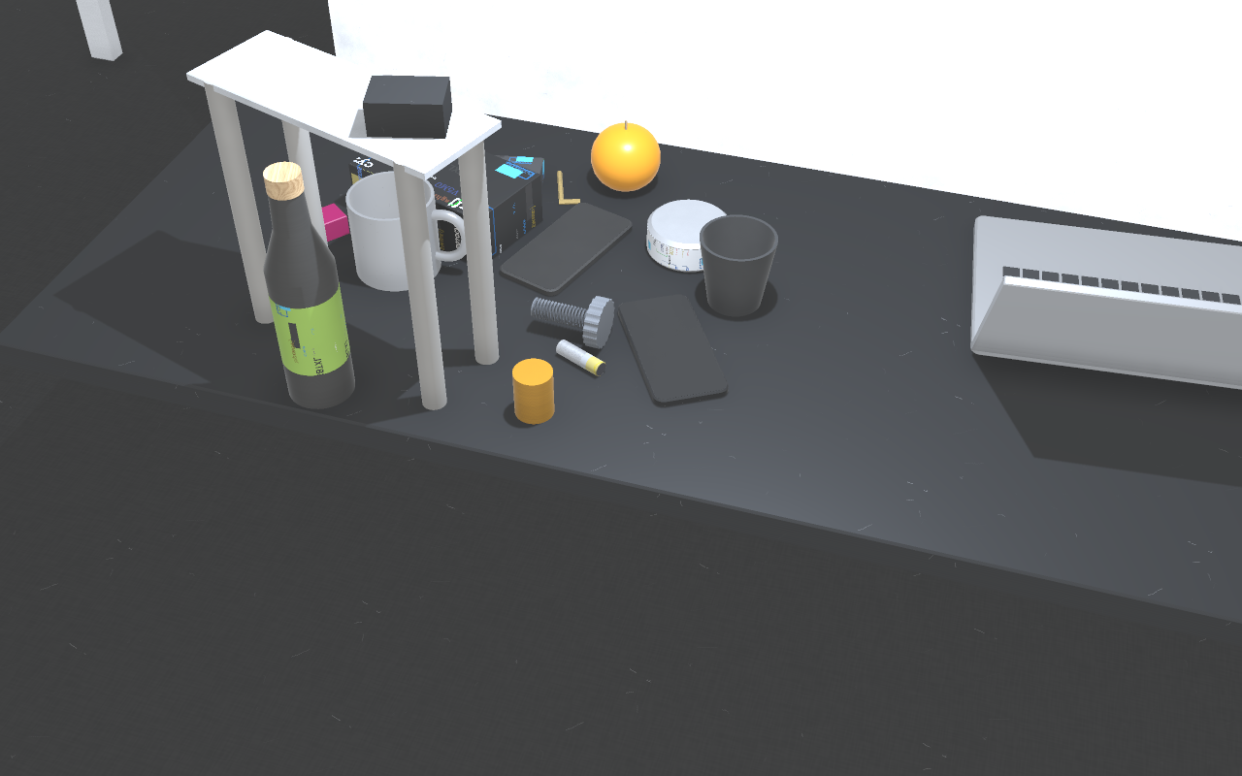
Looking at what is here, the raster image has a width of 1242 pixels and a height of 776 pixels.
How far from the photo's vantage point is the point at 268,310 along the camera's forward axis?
132.4 centimetres

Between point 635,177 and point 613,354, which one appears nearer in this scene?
point 613,354

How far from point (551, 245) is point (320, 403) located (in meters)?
0.307

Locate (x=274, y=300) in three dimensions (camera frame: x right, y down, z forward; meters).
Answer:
(-0.292, -0.074, 1.171)

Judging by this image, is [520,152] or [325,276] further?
[520,152]

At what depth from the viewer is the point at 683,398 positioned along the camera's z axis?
124.7 cm

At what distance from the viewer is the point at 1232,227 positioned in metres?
1.669

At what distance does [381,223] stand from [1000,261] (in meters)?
0.612

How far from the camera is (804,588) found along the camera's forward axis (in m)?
1.884

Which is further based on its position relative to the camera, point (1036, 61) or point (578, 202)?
point (1036, 61)

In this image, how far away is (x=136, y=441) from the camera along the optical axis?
2.087 meters

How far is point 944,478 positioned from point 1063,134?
2.154 ft

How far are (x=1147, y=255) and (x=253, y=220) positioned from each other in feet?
2.868

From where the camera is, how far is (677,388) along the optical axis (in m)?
1.254

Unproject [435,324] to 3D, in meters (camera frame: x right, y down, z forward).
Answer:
(-0.158, -0.054, 1.183)

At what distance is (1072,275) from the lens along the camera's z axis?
4.506 feet

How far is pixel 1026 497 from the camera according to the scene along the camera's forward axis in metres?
1.168
